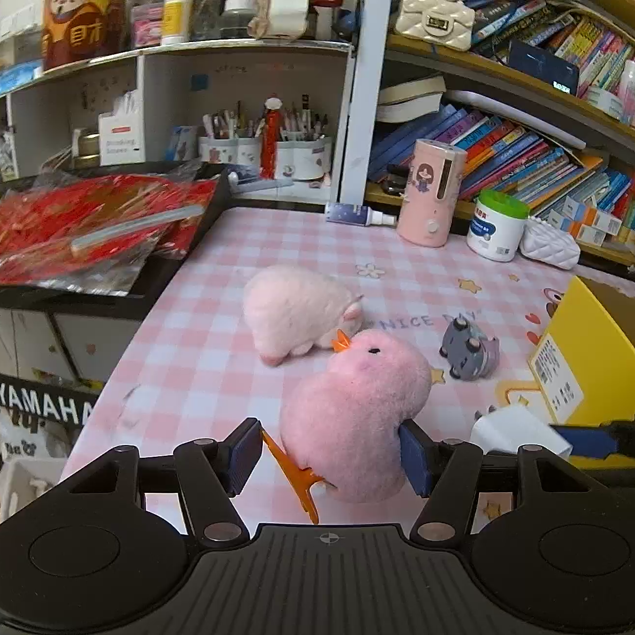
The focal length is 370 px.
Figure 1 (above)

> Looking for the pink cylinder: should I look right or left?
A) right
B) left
A)
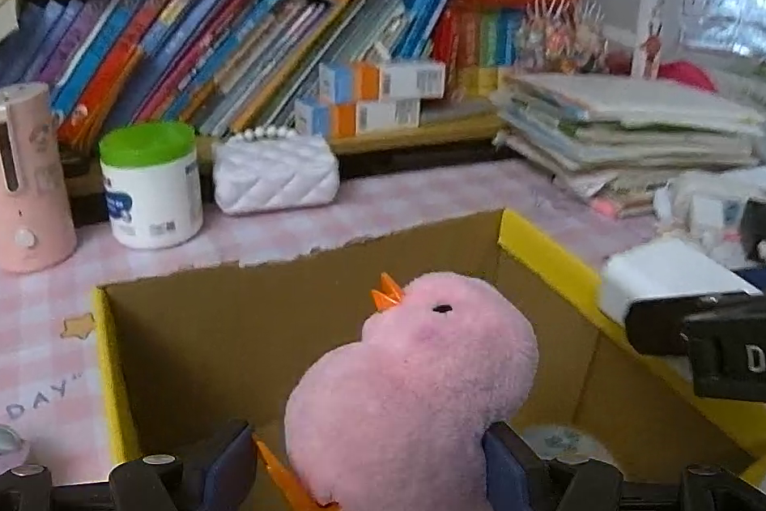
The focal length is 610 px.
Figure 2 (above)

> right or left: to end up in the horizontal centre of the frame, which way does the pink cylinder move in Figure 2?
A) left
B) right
B)
